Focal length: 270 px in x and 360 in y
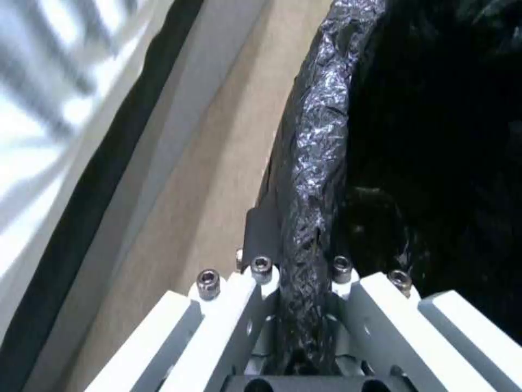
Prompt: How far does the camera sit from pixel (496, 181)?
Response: About 18.9 cm.

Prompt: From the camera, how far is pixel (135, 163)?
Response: About 50.6 cm.

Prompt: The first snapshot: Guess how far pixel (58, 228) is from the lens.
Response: About 29.2 cm.

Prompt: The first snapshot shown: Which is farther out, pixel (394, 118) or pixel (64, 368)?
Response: Pixel (64, 368).

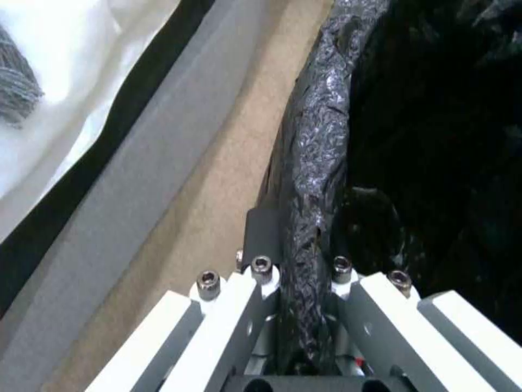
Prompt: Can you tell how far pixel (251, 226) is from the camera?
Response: About 11.2 cm.

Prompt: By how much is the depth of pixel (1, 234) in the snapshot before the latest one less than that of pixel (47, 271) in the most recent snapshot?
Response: 15.6 cm.

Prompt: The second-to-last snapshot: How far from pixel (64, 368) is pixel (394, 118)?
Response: About 58.7 cm.

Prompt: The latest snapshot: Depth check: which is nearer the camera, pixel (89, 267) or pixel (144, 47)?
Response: Pixel (144, 47).

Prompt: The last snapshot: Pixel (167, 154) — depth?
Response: About 50.6 cm.

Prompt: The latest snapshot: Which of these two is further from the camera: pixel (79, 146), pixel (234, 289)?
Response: Pixel (79, 146).

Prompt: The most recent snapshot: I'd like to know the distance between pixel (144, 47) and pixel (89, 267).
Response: About 27.7 cm.

